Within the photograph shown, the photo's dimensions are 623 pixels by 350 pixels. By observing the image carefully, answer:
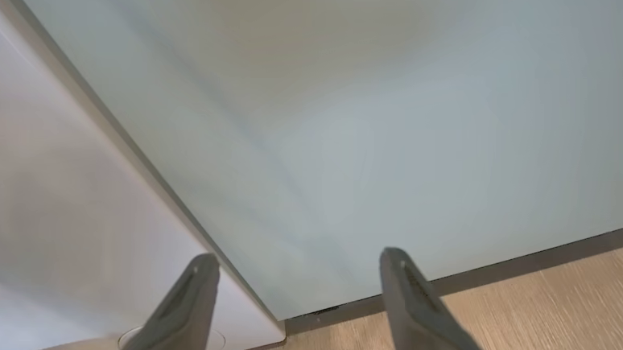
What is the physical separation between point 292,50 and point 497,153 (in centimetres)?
16.3

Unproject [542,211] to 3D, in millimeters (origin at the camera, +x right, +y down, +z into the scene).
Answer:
(195, 31, 334)

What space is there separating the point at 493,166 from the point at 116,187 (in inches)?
10.18

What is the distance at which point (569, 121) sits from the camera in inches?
10.58

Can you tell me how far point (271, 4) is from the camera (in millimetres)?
190

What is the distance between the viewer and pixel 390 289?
0.093 m

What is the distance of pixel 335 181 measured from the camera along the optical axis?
274 millimetres

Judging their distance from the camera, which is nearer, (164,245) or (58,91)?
(58,91)

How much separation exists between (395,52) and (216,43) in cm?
9.2

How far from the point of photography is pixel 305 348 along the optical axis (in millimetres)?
459

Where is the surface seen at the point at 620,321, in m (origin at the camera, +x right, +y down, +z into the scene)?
(0.318, 0.150, 0.392)

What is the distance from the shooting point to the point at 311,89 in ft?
0.733

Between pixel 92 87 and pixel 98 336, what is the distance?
0.291 metres

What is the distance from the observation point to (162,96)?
8.37 inches

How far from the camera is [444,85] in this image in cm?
23.4

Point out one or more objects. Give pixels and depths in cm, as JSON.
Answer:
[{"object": "washer", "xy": [27, 190], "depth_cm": 24.0}]

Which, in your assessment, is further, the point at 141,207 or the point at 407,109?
the point at 141,207

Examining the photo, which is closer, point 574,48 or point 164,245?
point 574,48
